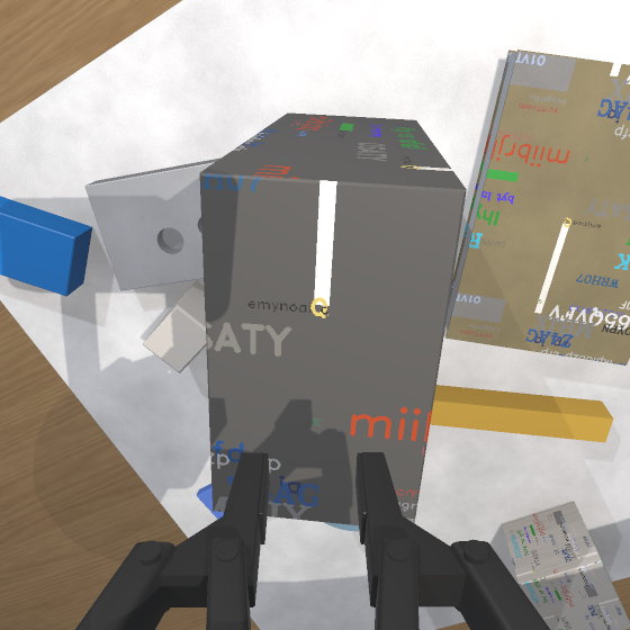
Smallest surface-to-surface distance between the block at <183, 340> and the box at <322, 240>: 38 mm
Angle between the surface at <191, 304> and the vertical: 0°
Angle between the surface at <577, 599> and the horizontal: 0°
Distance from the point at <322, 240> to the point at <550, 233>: 226 mm
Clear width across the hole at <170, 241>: 18 mm
